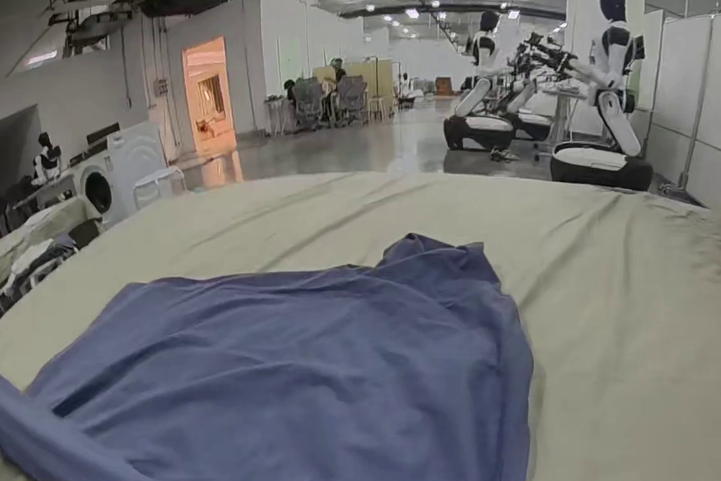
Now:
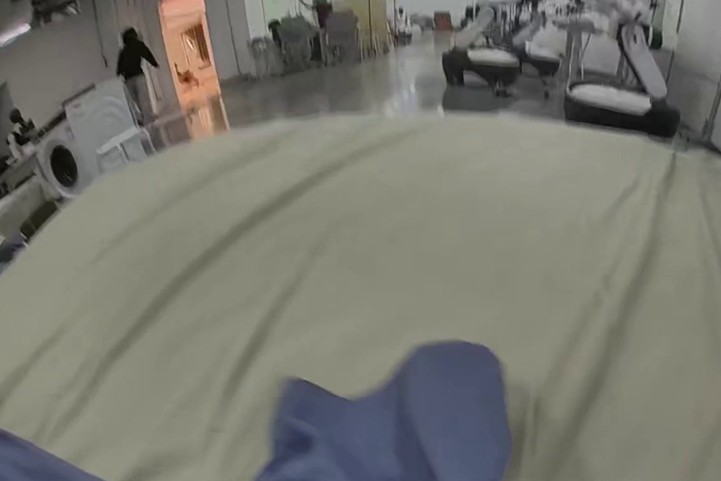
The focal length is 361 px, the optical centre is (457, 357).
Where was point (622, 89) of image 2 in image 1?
[602, 149]
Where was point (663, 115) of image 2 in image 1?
[638, 171]
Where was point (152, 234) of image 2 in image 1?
[242, 236]
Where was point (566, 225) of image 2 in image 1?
[523, 237]
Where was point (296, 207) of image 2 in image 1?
[353, 226]
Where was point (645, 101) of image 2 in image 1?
[621, 160]
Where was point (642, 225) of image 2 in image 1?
[575, 237]
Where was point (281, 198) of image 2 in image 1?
[341, 221]
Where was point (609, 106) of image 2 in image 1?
[589, 165]
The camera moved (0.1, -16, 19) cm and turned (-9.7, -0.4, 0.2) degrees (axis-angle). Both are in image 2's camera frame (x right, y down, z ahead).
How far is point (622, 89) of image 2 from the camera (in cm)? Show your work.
In image 1: (602, 149)
Lens distortion: too large to triangulate
Depth by eye ≈ 167.1 cm
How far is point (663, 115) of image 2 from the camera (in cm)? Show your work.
In image 1: (638, 171)
Lens distortion: too large to triangulate
Depth by eye ≈ 161.6 cm
